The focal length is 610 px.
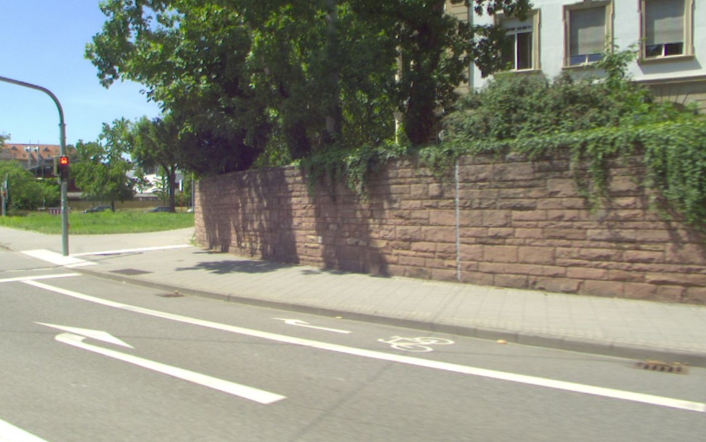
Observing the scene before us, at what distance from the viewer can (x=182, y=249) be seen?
1994 centimetres

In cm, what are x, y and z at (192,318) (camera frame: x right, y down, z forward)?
(-237, 138, 874)

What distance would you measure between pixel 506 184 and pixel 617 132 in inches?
73.0

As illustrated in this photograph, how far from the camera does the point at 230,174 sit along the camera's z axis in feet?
58.5

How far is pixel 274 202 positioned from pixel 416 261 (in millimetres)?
4923

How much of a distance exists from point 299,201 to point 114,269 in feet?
15.9

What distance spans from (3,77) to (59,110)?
6.90 ft

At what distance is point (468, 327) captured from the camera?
8.14 metres

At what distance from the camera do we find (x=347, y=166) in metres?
13.2

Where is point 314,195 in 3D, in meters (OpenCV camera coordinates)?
(-0.92, -0.57, 13.96)

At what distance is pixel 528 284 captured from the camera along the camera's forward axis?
421 inches

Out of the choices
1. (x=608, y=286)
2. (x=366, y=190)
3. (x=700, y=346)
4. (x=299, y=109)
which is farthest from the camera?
(x=299, y=109)

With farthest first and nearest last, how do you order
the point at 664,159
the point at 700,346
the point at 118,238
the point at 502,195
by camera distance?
the point at 118,238 → the point at 502,195 → the point at 664,159 → the point at 700,346

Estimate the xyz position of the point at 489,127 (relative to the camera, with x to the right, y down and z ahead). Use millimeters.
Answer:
(2448, -1642, 11552)

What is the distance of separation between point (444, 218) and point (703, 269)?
402cm

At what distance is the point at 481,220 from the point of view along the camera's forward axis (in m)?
11.2

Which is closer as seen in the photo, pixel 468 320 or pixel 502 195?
pixel 468 320

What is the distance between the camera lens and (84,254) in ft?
61.9

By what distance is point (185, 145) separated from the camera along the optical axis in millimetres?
18356

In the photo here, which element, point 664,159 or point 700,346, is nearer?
point 700,346

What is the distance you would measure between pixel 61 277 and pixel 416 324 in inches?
358

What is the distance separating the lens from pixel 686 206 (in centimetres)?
925

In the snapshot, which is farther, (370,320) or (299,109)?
(299,109)
